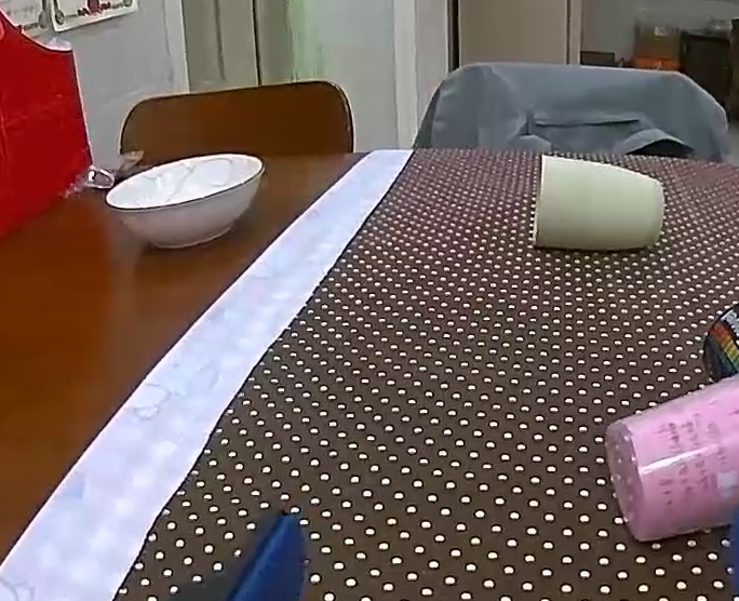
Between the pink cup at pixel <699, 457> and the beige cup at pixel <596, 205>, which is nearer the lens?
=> The pink cup.
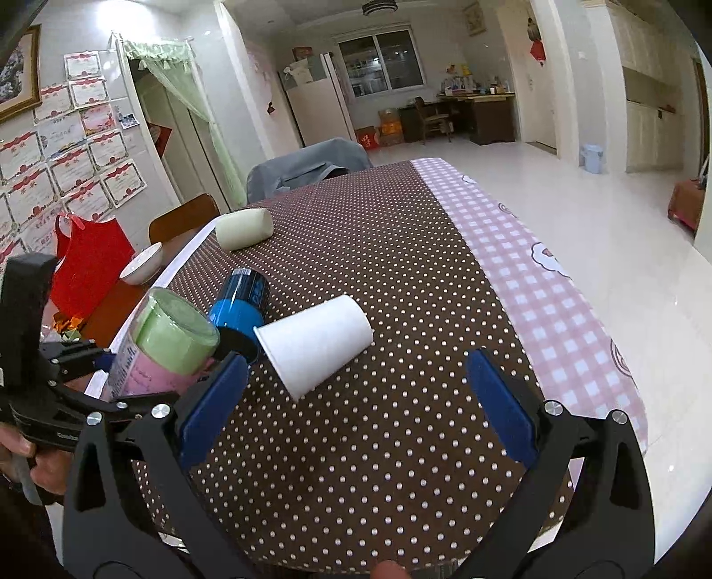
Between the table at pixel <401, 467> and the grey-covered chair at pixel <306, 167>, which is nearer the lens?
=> The table.
